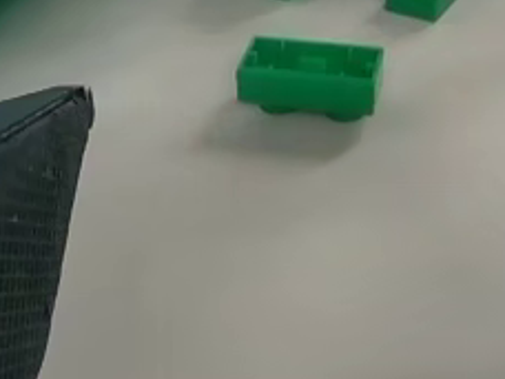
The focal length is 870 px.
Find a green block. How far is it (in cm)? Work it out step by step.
Position in the image: (284, 74)
Edges: (237, 73), (379, 85)
Span in the image = √((379 − 237)² + (85 − 73)²) = 143 px
Physical span ≈ 3.4 cm
Distance from the camera = focal length × physical span ÷ span in the image = 870 × 3.4 ÷ 143 = 20.7 cm
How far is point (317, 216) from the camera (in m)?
0.181
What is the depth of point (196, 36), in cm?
24.6
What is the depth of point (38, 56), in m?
0.237
